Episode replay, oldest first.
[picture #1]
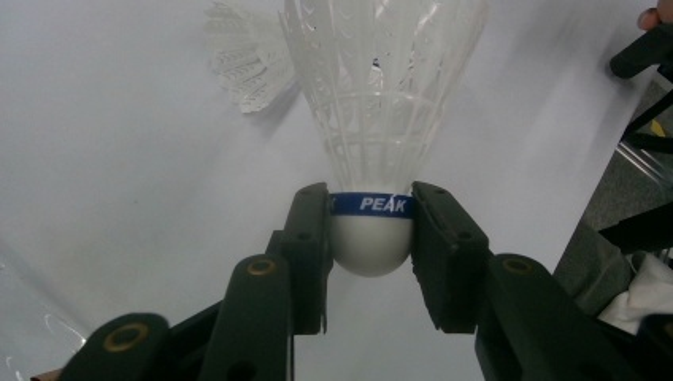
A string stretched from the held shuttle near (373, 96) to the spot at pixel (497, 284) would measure 2 inches.
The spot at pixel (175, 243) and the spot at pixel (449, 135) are 8 inches apart.
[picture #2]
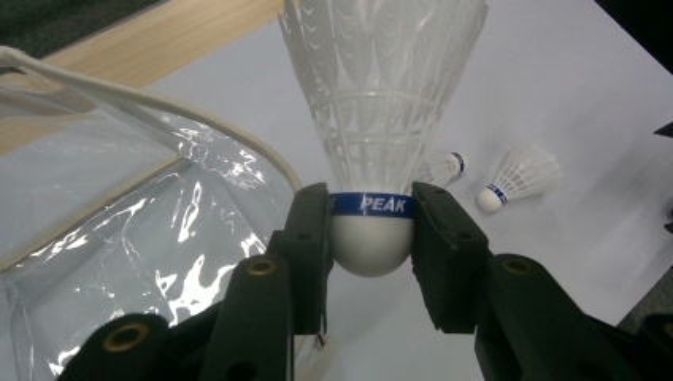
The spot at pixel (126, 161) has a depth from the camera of 13 inches.
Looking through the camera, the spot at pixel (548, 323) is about 2 inches away.
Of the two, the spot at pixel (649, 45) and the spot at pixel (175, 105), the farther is the spot at pixel (649, 45).
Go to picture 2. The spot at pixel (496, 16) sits 18 inches from the camera.
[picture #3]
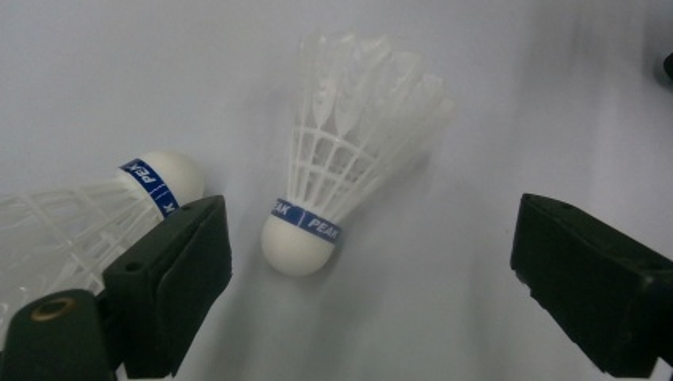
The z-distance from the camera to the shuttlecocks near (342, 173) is 4 inches.
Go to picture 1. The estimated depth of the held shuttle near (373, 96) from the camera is 3 inches.
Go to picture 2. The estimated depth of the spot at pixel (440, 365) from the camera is 13 inches.
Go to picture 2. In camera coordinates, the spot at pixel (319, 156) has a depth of 15 inches.
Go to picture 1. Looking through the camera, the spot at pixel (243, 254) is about 8 inches away.
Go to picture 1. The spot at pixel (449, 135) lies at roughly 10 inches from the camera.
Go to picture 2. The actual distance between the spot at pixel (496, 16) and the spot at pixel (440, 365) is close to 17 inches.
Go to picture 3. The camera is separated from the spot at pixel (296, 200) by 5 inches.
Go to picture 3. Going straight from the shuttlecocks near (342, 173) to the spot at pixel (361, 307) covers 2 inches.
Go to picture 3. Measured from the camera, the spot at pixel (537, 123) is 7 inches away.
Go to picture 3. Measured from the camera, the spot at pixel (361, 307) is 5 inches away.
